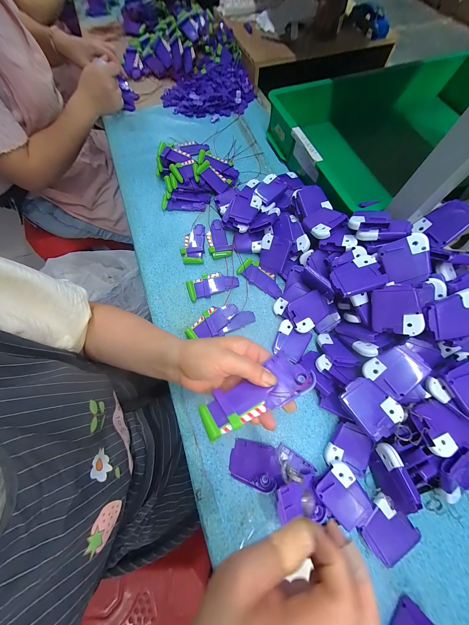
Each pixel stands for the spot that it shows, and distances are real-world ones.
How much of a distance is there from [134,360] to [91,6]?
1.44m

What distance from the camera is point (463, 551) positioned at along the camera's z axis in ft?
0.84

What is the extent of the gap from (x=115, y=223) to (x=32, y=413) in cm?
67.4

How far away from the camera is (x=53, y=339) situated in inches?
9.91

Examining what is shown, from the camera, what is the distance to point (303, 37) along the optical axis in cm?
57.4

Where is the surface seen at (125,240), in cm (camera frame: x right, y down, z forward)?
(-39.3, -25.9, 76.6)

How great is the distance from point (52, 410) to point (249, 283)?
1.014 feet

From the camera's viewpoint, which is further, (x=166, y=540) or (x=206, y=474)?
(x=166, y=540)

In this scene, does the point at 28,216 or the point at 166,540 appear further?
the point at 28,216

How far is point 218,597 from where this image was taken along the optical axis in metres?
0.15

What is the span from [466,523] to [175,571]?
570 millimetres

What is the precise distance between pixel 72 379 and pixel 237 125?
66.1 cm

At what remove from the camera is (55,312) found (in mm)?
247

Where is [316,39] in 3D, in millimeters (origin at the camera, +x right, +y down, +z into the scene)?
(214, -712, 552)

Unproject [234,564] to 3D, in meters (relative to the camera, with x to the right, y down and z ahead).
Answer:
(0.000, 0.190, 0.160)

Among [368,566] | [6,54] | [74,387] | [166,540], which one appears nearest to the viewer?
[74,387]

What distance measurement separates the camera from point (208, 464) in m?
0.29

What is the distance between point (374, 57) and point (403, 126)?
20.4 cm

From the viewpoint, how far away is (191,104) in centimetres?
54.1

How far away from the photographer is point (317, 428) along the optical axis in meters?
0.31

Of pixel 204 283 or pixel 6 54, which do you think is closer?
pixel 204 283

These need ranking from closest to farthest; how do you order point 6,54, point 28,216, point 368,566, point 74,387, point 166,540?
1. point 74,387
2. point 368,566
3. point 166,540
4. point 6,54
5. point 28,216

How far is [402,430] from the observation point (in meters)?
0.27
